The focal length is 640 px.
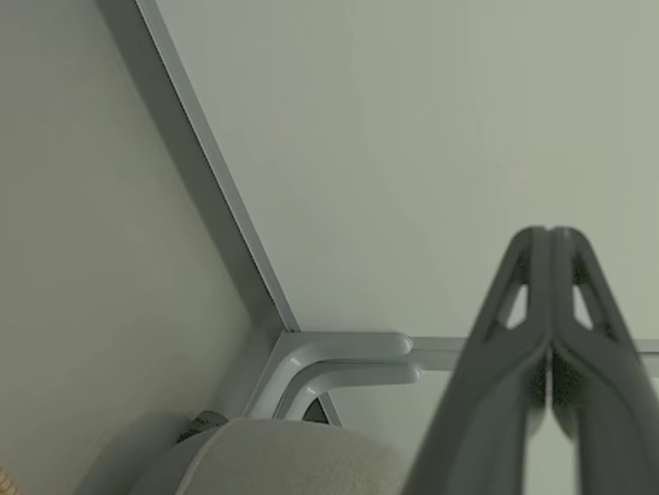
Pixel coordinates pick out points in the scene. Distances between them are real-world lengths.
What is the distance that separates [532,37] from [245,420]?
51.1 cm

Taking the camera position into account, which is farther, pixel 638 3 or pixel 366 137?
pixel 366 137

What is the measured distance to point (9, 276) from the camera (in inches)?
24.98

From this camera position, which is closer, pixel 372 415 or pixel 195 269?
pixel 195 269

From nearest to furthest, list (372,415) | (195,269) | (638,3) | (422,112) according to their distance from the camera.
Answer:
1. (638,3)
2. (422,112)
3. (195,269)
4. (372,415)

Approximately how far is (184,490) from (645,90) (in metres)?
0.591

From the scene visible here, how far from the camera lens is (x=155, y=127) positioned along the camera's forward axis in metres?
0.792

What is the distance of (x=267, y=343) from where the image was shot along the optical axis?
101.2 centimetres

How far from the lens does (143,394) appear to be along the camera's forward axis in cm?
78.2

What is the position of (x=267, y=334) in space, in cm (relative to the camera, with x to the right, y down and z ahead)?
(-8.3, 12.7, 101.4)

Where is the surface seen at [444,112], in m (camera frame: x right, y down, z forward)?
(0.112, -0.136, 0.630)

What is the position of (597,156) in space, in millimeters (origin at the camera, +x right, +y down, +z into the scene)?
(265, -92, 599)

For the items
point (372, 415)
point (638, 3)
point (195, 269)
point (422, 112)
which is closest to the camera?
point (638, 3)

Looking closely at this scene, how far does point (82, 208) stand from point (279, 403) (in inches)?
14.55

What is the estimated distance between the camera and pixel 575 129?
0.589m

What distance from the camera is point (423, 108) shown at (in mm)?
634

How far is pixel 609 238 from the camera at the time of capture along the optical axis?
65.6 cm

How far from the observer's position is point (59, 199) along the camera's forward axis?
2.227ft

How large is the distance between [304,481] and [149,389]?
0.225 meters

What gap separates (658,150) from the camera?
0.569 m

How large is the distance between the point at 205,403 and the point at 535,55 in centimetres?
59.3

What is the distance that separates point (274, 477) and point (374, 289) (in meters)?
0.254

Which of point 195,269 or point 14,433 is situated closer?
point 14,433
